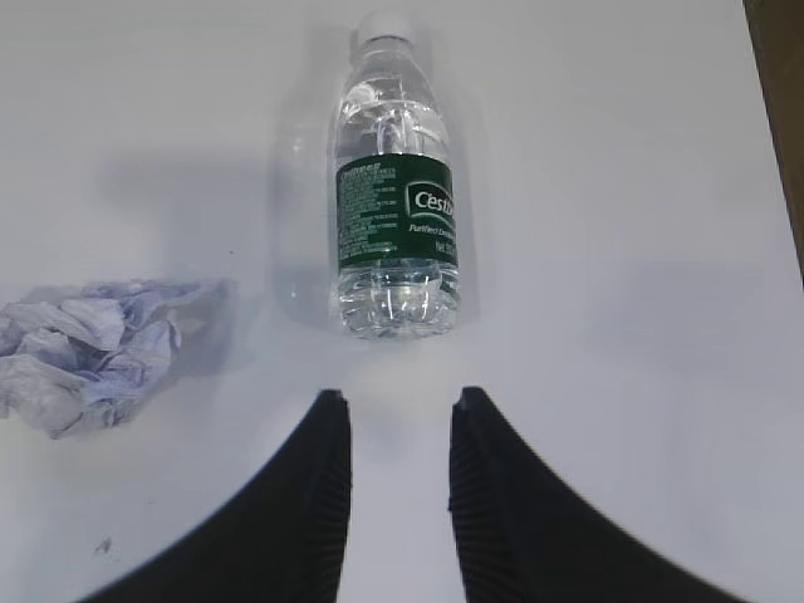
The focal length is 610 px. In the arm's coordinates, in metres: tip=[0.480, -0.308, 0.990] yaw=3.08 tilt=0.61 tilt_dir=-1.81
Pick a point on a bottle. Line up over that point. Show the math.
Bottle: pixel (397, 254)
Where the gripper would land: (345, 395)
Offset right in the image ~ 0.021 m
Offset up in the image ~ 0.064 m
Image right, in the arm's axes = (cos(yaw), sin(yaw)) = (cos(3.08), sin(3.08)) = (-0.998, 0.062)
Image up, in the arm's axes = (-sin(yaw), cos(yaw)) = (-0.062, -0.998)
Move = offset right * image right + offset up * image up = 0.021 * (-0.998, 0.062) + 0.064 * (-0.062, -0.998) = (-0.025, -0.063) m
Target = tip + move = (0.480, -0.308) + (-0.025, -0.063) = (0.455, -0.371) m
Length of the move = sqrt((-0.025)**2 + (-0.063)**2) = 0.068 m
Lined up already (within 0.02 m)? 0.068 >= 0.02, so no
